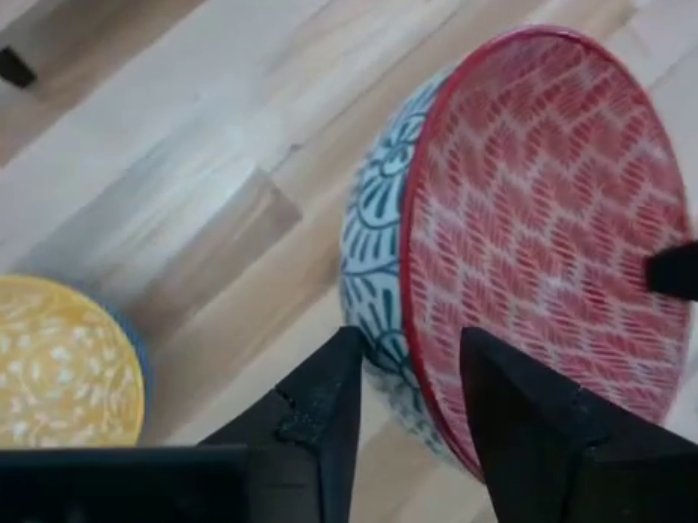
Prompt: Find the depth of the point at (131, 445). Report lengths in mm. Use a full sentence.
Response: The z-distance from the camera to the point at (131, 445) is 240 millimetres.

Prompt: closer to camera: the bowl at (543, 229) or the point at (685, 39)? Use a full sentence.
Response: Looking at the bowl at (543, 229) and the point at (685, 39), the camera sits closer to the bowl at (543, 229).

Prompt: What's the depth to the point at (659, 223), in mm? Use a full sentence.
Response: The depth of the point at (659, 223) is 169 millimetres.

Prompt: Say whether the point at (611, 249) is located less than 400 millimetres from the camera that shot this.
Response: yes

